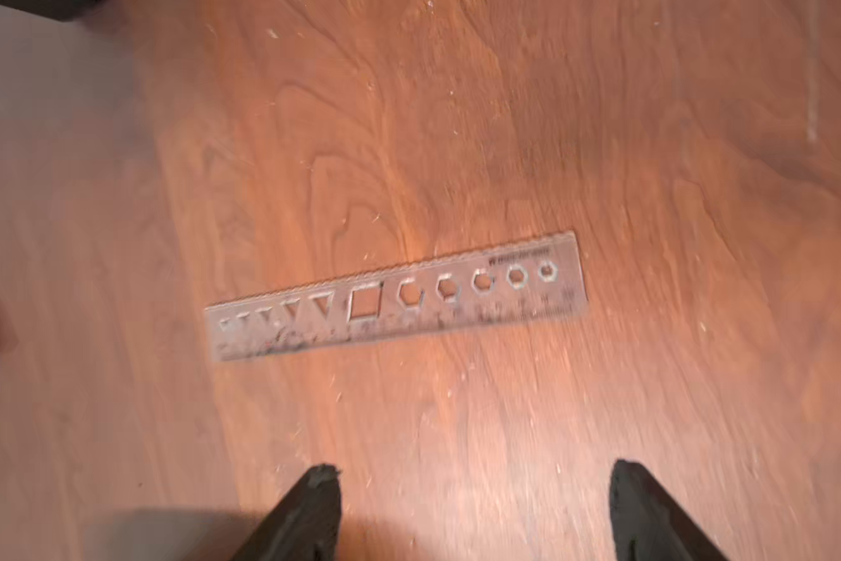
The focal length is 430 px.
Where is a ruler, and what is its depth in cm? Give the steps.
Position in the image: (508, 283)
Edge pixels: (388, 269), (401, 335)
Span in pixels = √((401 - 388)² + (335 - 269)²) = 67 px
True span ≈ 3.0 cm
Distance from the camera = focal length · true span / span in pixels = 430 · 3.0 / 67 = 19.3 cm
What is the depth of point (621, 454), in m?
0.174
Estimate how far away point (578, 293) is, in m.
0.174
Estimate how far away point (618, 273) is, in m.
0.169
